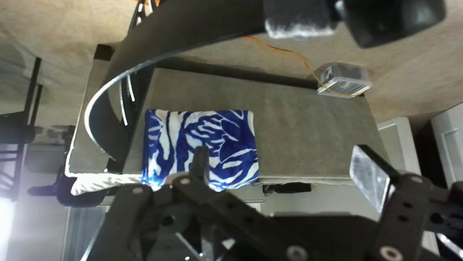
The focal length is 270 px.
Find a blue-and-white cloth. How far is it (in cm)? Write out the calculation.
Position in the image: (179, 131)
Edges: (144, 149), (256, 150)
Size in pixels = √((256 − 144)² + (150 − 149)²) = 112 px
Physical size ≈ 58.4 cm
Distance = focal length × physical size ÷ size in pixels = 270 × 58.4 ÷ 112 = 140.8 cm
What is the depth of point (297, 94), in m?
1.890
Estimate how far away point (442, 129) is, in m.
2.872
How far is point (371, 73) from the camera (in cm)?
201.4
